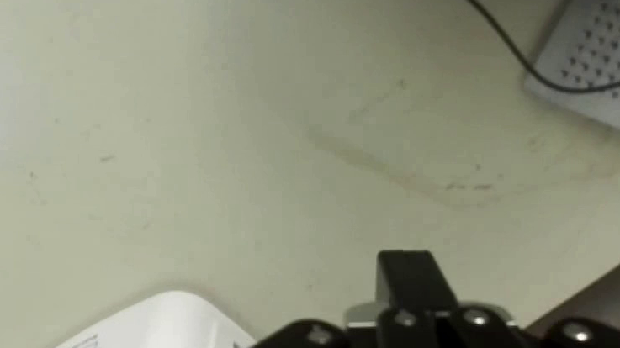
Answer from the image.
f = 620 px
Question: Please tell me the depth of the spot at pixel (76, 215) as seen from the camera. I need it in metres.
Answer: 0.196m

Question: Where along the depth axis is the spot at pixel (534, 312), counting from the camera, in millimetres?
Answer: 225mm

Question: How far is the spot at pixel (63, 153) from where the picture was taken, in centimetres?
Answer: 18.5cm

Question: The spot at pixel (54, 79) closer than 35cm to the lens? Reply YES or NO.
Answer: YES

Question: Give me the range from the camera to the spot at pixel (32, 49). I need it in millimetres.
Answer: 170mm

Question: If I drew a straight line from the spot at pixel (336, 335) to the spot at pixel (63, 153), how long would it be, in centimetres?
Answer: 11.1cm

